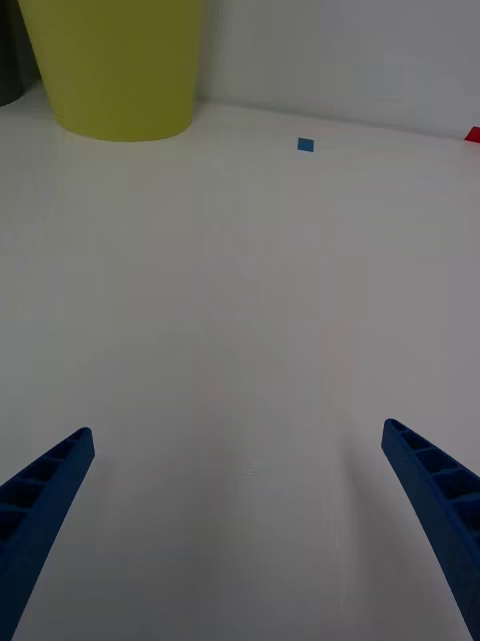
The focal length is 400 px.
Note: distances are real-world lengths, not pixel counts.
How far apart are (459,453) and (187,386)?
0.141 m

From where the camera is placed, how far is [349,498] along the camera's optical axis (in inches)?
6.80

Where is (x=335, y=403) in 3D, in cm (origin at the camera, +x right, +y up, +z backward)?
(5.3, -4.2, -20.8)

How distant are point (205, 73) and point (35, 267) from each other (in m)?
0.399

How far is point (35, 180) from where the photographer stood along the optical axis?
0.336 m

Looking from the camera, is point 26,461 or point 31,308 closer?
point 26,461

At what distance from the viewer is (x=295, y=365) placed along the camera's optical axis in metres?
0.223

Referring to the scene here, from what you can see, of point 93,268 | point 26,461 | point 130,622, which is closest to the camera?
point 130,622

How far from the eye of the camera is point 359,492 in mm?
175

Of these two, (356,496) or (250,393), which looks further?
(250,393)

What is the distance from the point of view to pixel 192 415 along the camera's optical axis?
19.3 centimetres

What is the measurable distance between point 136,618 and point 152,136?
0.418m

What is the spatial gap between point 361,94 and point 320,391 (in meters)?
0.470

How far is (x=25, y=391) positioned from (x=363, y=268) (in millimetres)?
238

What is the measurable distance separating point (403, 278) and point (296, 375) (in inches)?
5.30

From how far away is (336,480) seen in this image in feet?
0.584

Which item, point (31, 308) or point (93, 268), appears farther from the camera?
point (93, 268)

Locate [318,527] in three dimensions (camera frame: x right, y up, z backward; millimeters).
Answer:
(34, -85, -163)

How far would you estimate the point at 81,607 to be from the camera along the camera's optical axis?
0.135 m

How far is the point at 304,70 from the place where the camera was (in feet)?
1.642

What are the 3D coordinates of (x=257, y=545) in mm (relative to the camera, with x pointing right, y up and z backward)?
(9, -88, -155)

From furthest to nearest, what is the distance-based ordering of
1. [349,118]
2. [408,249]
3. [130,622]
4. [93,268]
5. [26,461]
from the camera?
[349,118], [408,249], [93,268], [26,461], [130,622]

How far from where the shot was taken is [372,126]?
1.761 feet
